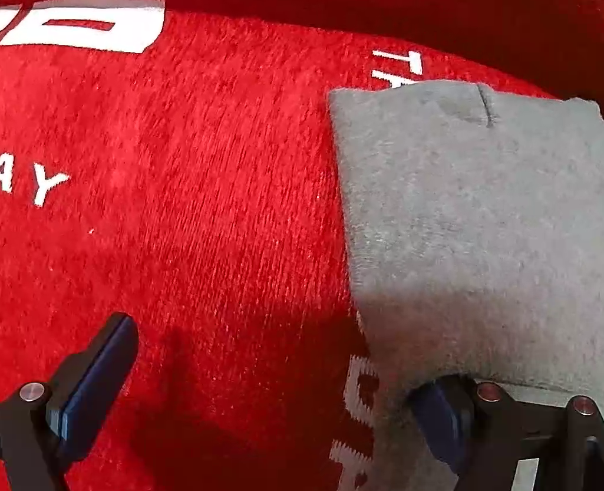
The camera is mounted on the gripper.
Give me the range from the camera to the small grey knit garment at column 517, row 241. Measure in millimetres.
The depth is 153 mm.
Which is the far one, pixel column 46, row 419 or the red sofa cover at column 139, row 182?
That would be the red sofa cover at column 139, row 182.
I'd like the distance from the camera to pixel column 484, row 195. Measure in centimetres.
16.3 cm.
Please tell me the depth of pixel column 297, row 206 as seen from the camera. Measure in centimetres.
About 17.4 cm from the camera.
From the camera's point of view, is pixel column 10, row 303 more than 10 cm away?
Yes.
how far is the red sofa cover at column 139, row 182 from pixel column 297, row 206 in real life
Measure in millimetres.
It's about 91 mm.
